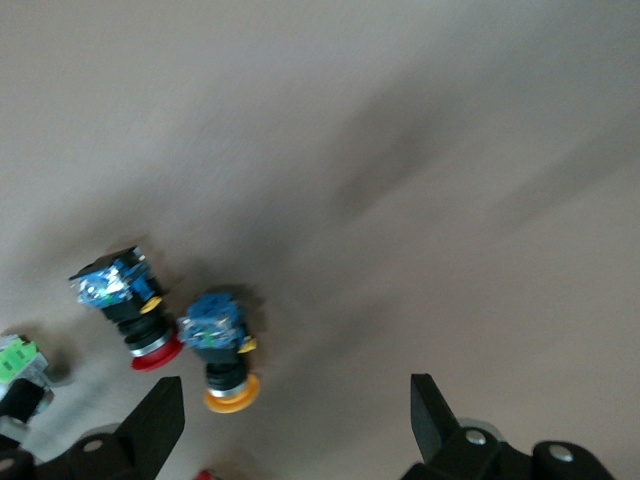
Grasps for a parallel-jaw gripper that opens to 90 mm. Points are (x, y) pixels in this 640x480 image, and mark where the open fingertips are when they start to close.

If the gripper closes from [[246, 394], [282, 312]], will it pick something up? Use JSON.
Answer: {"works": false, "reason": "slips"}

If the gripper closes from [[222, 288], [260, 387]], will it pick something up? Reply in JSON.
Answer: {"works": true}

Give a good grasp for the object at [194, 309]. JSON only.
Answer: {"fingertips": [[182, 297], [261, 385]]}

